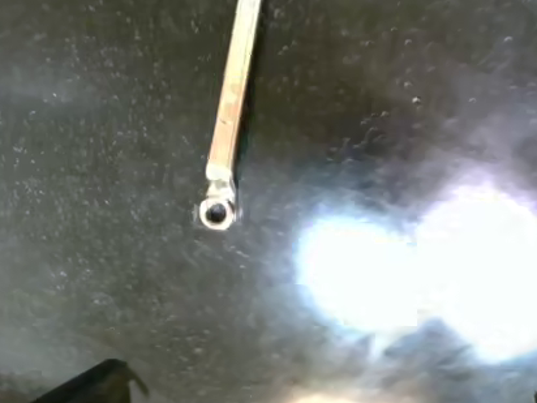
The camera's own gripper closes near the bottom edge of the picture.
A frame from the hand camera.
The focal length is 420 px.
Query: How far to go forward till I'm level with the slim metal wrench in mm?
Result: 139 millimetres
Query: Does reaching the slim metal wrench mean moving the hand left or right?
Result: Left
